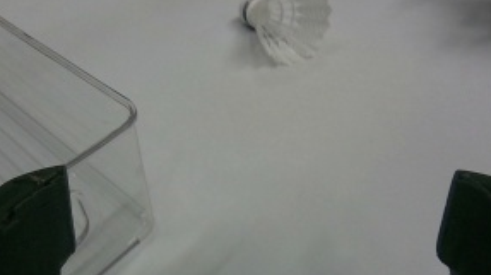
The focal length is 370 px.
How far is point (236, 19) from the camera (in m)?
0.340
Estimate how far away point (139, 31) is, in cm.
32.0
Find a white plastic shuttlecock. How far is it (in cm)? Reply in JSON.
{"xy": [288, 14], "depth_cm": 29.2}
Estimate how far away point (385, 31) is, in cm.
33.4
